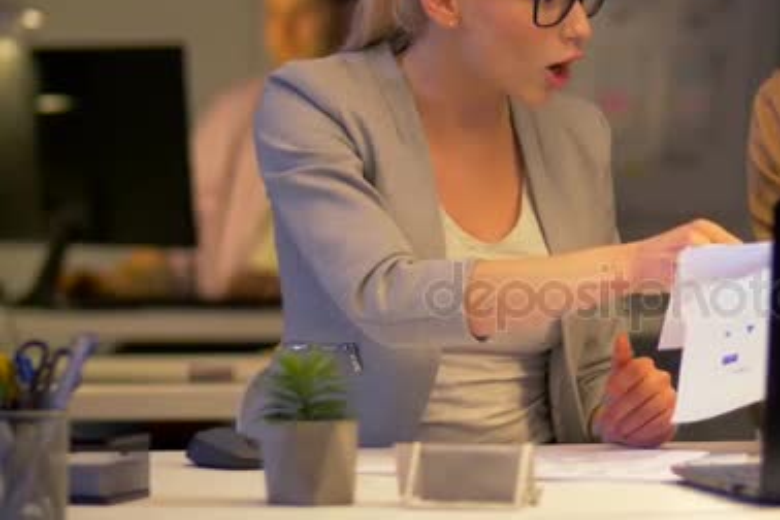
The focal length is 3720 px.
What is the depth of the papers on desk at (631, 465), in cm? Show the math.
Opposite edges: (535, 455), (704, 456)
True size across the view: about 19.4 cm
Apparent size = sqrt((704 - 535)^2 + (456 - 455)^2) = 169 px
Depth = focal length * true size / apparent size = 3720 * 19.4 / 169 = 427.0 cm
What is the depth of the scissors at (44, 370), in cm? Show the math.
Opposite edges: (40, 340), (40, 409)
True size across the view: about 6.5 cm
Apparent size = 409 - 340 = 69 px
Depth = focal length * true size / apparent size = 3720 * 6.5 / 69 = 350.4 cm
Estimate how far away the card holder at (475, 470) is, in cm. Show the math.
Opposite edges: (395, 474), (534, 475)
True size across the view: about 13.8 cm
Apparent size = sqrt((534 - 395)^2 + (475 - 474)^2) = 139 px
Depth = focal length * true size / apparent size = 3720 * 13.8 / 139 = 369.3 cm
